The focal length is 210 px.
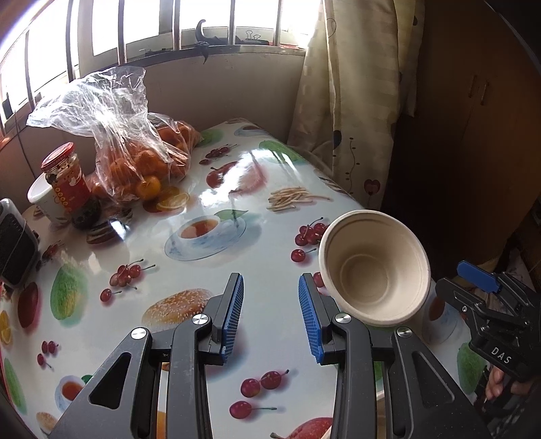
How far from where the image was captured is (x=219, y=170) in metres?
0.351

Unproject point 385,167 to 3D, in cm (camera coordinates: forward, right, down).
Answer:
(42.5, 27.5, -14.2)

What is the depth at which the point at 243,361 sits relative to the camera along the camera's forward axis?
16.4 centimetres

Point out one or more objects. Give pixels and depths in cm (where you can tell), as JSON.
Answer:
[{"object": "beige paper bowl", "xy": [374, 266], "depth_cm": 22.7}, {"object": "red-lidded jar", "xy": [65, 182]}, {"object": "white cup", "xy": [43, 199]}, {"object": "curtain", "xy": [351, 102], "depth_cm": 35.8}, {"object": "fruit-print cloth", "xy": [216, 266], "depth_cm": 22.9}, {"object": "small dark heater", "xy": [13, 249]}]

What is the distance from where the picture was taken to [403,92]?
1.789 ft

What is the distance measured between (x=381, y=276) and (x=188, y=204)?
0.916ft

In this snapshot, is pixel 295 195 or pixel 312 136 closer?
pixel 295 195

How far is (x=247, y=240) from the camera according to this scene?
25.6 centimetres

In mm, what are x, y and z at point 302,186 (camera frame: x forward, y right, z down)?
(320, 52, -63)

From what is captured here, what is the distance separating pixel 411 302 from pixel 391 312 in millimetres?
24

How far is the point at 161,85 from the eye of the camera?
0.356 metres

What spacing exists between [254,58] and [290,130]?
0.898ft

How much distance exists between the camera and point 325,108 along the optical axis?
0.525 meters

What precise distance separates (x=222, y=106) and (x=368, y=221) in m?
0.473

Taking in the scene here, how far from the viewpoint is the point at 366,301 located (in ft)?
0.670

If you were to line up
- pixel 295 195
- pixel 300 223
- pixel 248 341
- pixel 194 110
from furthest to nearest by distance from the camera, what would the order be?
pixel 194 110
pixel 295 195
pixel 300 223
pixel 248 341

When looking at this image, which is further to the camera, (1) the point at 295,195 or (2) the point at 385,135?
(2) the point at 385,135

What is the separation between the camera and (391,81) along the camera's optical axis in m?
0.303
